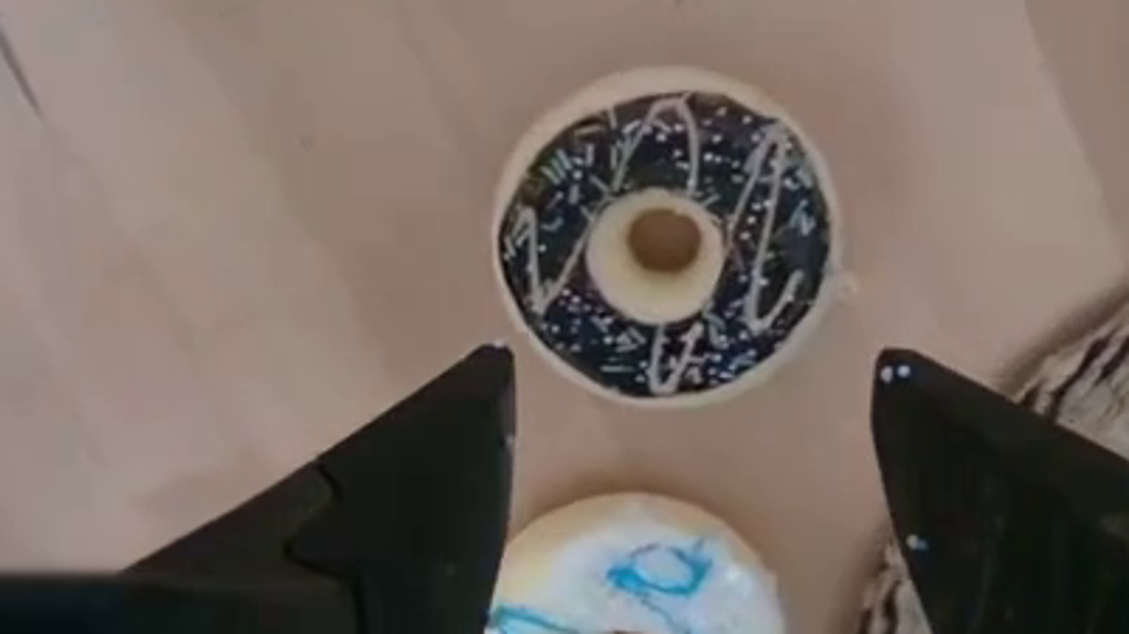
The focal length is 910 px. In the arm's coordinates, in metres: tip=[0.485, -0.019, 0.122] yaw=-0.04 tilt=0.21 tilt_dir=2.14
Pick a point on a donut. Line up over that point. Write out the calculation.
Donut: at (668, 246)
Where the gripper would land: (720, 247)
Offset right in the image: about -0.012 m
Offset up in the image: about -0.001 m
Image right, in the arm's axes = (cos(yaw), sin(yaw)) = (cos(-0.04), sin(-0.04)) = (0.999, -0.040)
Image up, in the arm's axes = (-sin(yaw), cos(yaw)) = (0.040, 0.999)
Move = offset right * image right + offset up * image up = -0.012 * (0.999, -0.040) + (-0.001) * (0.040, 0.999) = (-0.012, -0.001) m
Goal = tip + move = (0.485, -0.019) + (-0.012, -0.001) = (0.473, -0.020) m
Length of the move = sqrt((-0.012)^2 + (-0.001)^2) = 0.012 m
Already lined up (within 0.02 m)? 0.012 < 0.02, so yes
